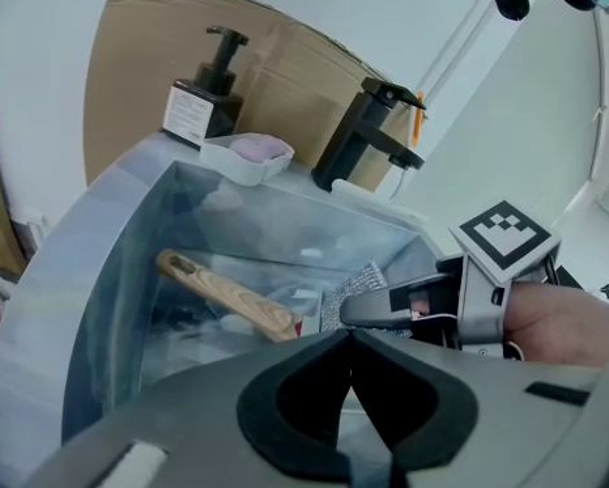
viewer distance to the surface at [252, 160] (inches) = 8
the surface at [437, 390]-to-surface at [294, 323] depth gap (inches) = 7
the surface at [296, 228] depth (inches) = 11
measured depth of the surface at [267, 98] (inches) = 11
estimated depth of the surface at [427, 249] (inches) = 13
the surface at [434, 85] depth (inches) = 11
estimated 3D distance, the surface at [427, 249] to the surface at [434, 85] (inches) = 14
